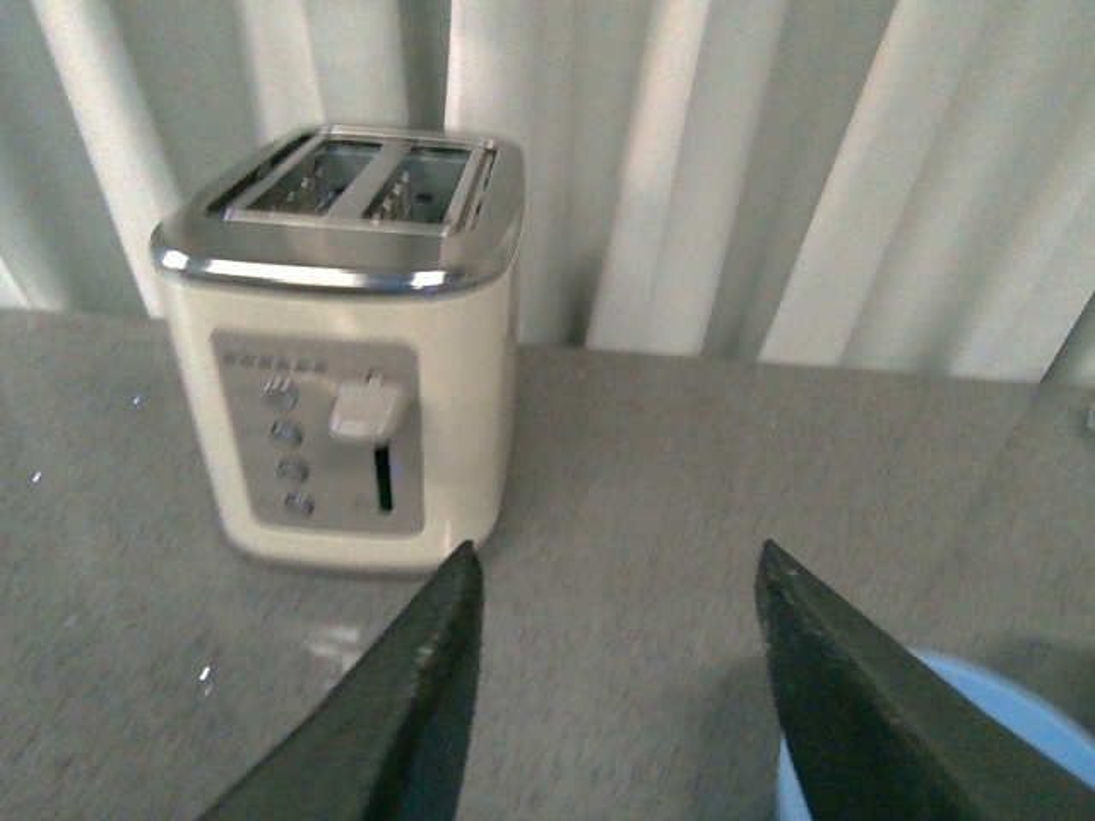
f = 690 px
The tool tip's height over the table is 20.6 centimeters.
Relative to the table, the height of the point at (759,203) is 14.4 centimeters.
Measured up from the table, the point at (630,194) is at 14.9 centimeters.
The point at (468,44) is 24.0 centimeters above the table.
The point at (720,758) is 0.0 centimeters above the table.
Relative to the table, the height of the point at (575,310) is 3.7 centimeters.
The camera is 27.9 centimeters above the table.
